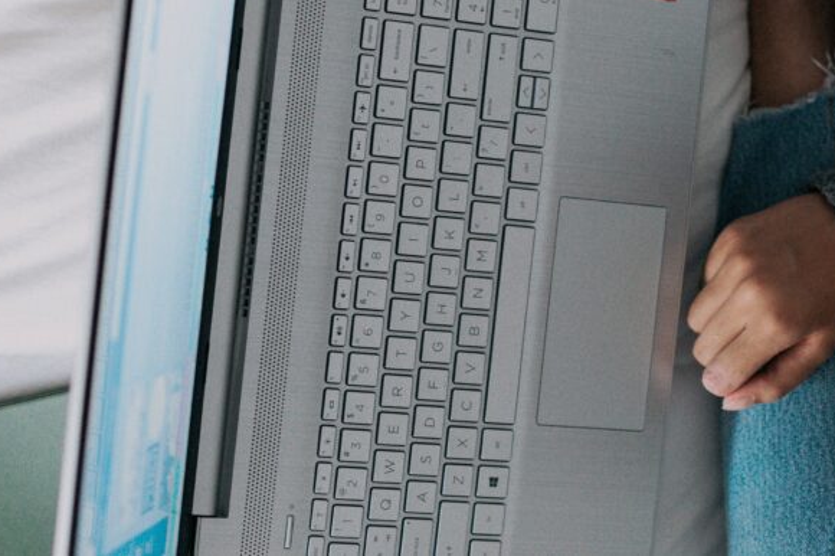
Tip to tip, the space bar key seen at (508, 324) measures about 96 millimeters.
